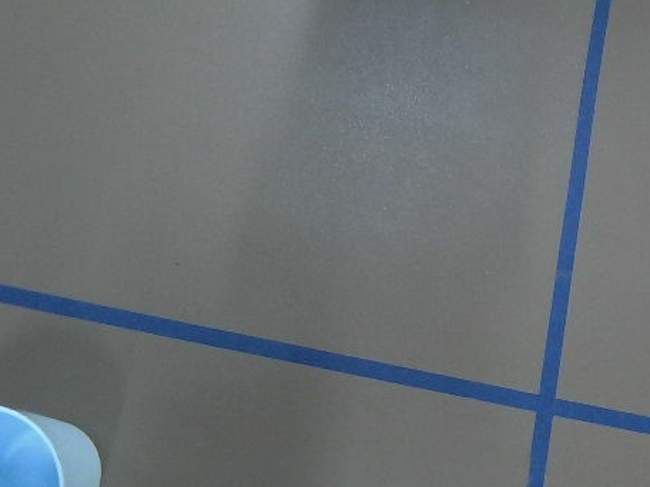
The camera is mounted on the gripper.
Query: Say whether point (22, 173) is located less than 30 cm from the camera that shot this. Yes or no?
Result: no
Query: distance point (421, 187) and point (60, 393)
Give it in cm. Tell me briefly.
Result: 22.7 cm
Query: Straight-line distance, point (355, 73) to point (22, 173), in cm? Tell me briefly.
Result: Around 19.8 cm, point to point.
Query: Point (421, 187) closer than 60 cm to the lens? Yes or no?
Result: yes
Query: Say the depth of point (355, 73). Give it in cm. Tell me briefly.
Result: The camera is 39.9 cm from point (355, 73).
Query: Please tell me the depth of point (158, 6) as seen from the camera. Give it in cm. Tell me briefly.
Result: Its depth is about 40.2 cm.
